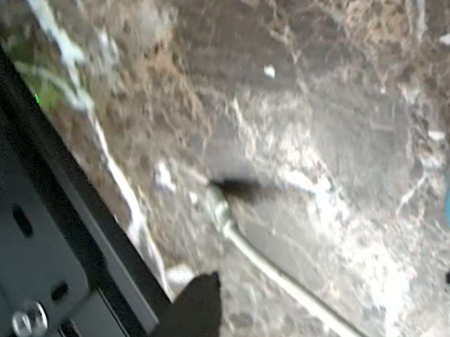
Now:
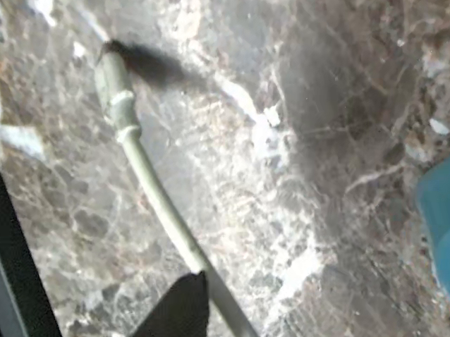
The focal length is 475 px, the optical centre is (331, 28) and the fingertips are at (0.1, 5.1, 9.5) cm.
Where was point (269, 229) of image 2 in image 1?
[357, 269]
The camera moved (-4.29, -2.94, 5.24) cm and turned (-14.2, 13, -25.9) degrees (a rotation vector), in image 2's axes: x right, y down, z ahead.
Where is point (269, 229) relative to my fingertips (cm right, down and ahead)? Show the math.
Same point in image 1: (357, 269)
Lens distortion: small
With the camera's turn undone = (357, 269) rotated by (14.2, -13, 25.9) degrees = (176, 109)
Parallax in y = 109 − 229 = -120 px
Pixels from centre = 109 − 28 = 81 px
Depth = (focal length × move down − pixels from centre × move ahead) ÷ parallax = (475 × (-2.94) − 81 × 5.24) ÷ (-120) = (-1396.5 − 424.44) ÷ (-120) = -1820.94 ÷ (-120) = 15.2 cm
Right of the camera ≈ -2.0 cm
Down from the camera ≈ 6.0 cm
From the fingertips = (right, down, depth) − fingertips = (-2.0, 6.0, 15.2) − (0.1, 5.1, 9.5) = (-2.1, 0.9, 5.7) cm
If I closed now, would that point be between the fingertips? no
